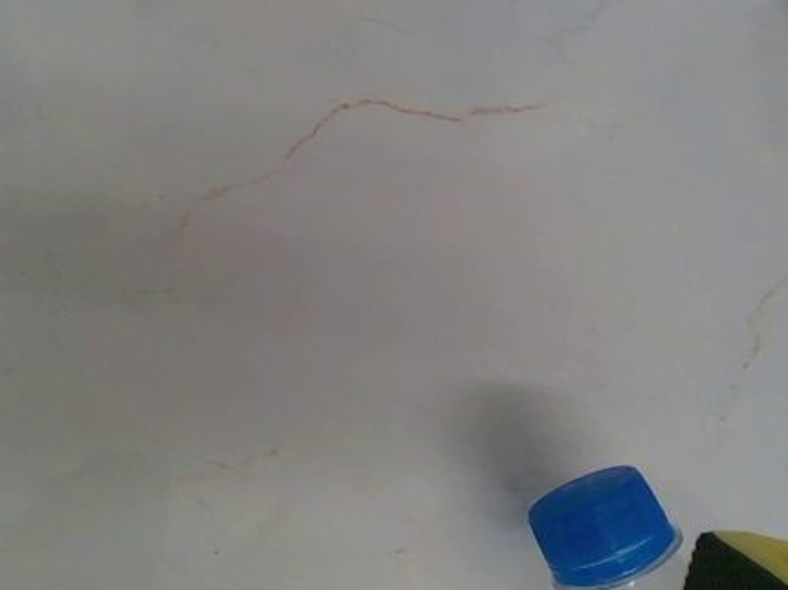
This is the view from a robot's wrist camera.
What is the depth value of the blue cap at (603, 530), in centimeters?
Around 16.1 cm
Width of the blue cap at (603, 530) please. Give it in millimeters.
Around 29 mm
